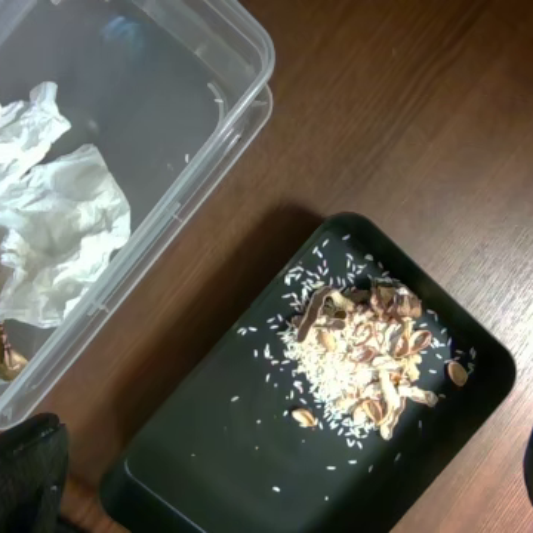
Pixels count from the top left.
- measured fingertip distance to the white napkin at 46,212: 29.3cm
- Camera frame vertical offset sign from the gripper's centerline for the shallow black tray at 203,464: down
- end effector to the shallow black tray axial: 19.9cm
- the shallow black tray side relative to gripper (left/right): left
